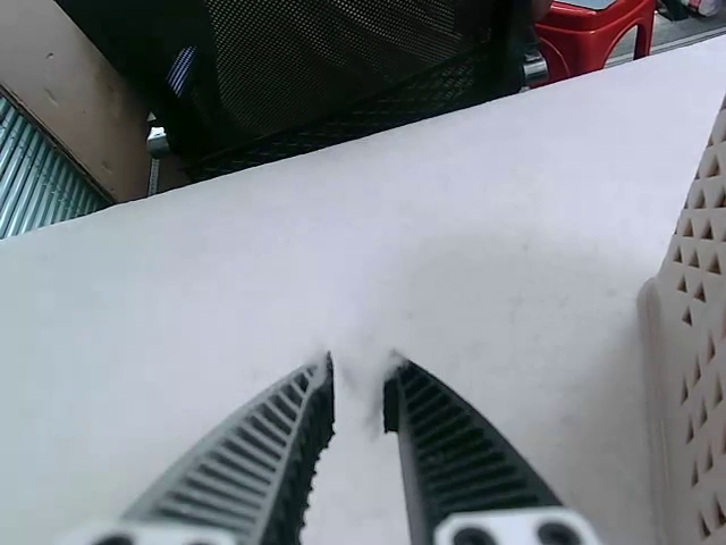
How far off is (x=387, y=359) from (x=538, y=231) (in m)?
0.121

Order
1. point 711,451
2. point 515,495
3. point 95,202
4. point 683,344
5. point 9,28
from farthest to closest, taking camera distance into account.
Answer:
point 95,202 → point 9,28 → point 683,344 → point 711,451 → point 515,495

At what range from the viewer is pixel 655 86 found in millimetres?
366

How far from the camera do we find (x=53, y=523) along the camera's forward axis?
24.5cm

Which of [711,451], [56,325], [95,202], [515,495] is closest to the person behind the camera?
[515,495]

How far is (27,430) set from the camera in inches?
11.15

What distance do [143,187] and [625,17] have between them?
122.5 cm

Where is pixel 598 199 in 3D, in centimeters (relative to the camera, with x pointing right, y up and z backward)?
(14.2, 4.5, -31.2)

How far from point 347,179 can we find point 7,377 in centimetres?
25.0

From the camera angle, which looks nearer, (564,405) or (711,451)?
(711,451)

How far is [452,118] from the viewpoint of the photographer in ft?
1.276

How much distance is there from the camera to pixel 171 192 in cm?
40.2

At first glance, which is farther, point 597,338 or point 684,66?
point 684,66

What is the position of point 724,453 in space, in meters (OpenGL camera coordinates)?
(0.115, -0.057, -0.162)

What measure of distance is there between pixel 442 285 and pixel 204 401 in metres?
0.145

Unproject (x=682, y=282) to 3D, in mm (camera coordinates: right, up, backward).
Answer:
(136, -4, -220)

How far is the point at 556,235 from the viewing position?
30.1 centimetres

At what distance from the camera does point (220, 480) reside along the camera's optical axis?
0.090 meters

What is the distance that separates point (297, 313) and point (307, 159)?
5.77 inches

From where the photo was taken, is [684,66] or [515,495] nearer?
[515,495]

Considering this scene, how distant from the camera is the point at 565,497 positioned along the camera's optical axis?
210 mm

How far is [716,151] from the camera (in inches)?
7.38

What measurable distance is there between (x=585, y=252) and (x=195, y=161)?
54.4 cm
